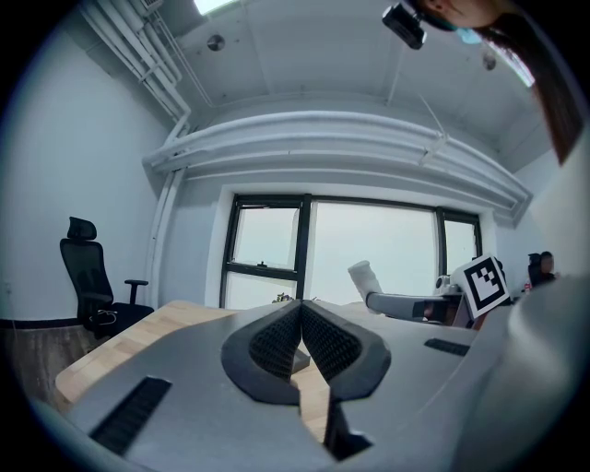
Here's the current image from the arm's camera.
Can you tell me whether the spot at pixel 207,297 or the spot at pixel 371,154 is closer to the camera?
The nearer to the camera, of the spot at pixel 207,297 and the spot at pixel 371,154, is the spot at pixel 371,154.

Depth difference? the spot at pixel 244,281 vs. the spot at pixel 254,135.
The offset in depth of the spot at pixel 244,281 relative to the spot at pixel 254,135 is 0.50 metres.

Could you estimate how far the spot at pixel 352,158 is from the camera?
Seen from the camera, the spot at pixel 352,158 lies at a depth of 1.17 metres.

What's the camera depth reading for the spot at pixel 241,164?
The camera is separated from the spot at pixel 241,164 by 1.42 metres.

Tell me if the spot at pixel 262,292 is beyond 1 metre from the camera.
yes

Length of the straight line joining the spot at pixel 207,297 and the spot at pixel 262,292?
distance from the spot at pixel 207,297 to the spot at pixel 262,292 is roughly 0.58 metres

